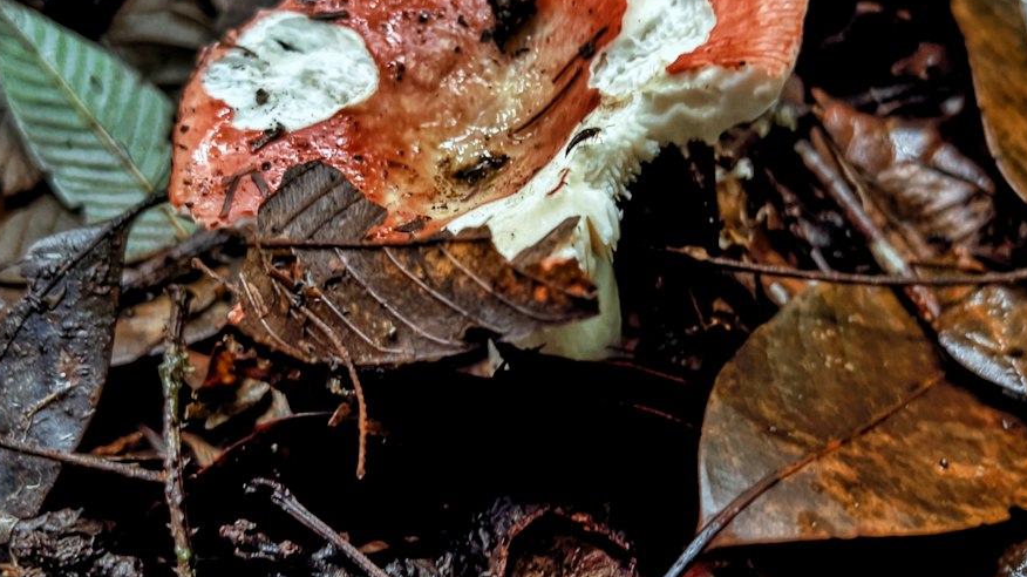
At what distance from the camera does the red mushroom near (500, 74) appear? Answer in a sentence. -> Measured from the camera, the red mushroom near (500, 74) is 20.1 centimeters away.
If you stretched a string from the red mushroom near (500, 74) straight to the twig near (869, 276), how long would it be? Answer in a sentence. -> Taking depth into account, the red mushroom near (500, 74) and the twig near (869, 276) are 5.8 centimeters apart.
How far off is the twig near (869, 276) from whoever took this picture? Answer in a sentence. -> In camera coordinates, the twig near (869, 276) has a depth of 18.0 centimeters.
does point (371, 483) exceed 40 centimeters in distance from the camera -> No
